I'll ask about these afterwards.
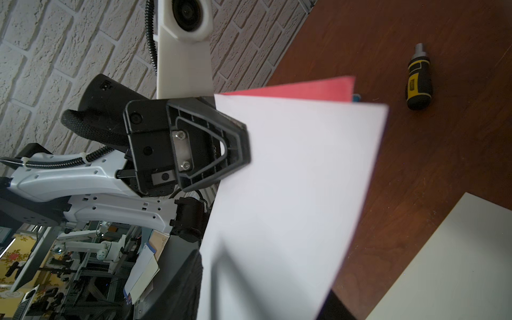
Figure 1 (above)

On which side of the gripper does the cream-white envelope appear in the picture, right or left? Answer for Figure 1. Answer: right
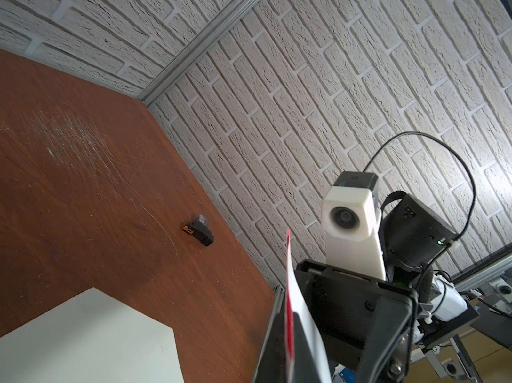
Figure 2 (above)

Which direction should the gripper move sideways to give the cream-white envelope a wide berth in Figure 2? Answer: right
